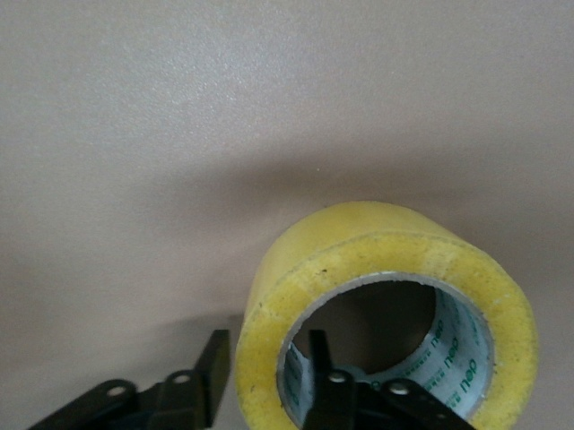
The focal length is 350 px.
Guess how far the spot at x=24, y=159 is from the lens. Give it in cm.
Answer:
14.6
the depth at the spot at x=463, y=412, in cm?
Answer:
14.4
I need to know which is nearer the camera, the spot at x=49, y=249 or the spot at x=491, y=299.
Answer:
spot at x=491, y=299
Compared with the spot at x=100, y=64, is the spot at x=330, y=399 closer to the camera?
Answer:
Yes
Depth estimate for the spot at x=59, y=67, please. Give it in cm.
Answer:
13.8
